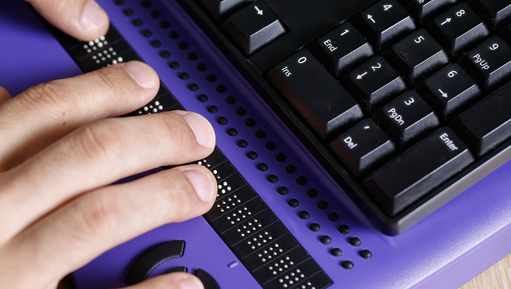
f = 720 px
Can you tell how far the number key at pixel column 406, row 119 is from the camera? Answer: It's about 0.262 metres away.
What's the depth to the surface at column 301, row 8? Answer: Looks like 0.297 metres.
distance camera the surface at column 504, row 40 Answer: 0.275 metres from the camera.
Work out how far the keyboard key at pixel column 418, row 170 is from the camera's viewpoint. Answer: Roughly 0.256 metres.
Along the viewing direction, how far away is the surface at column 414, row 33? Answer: Estimated at 0.277 metres.
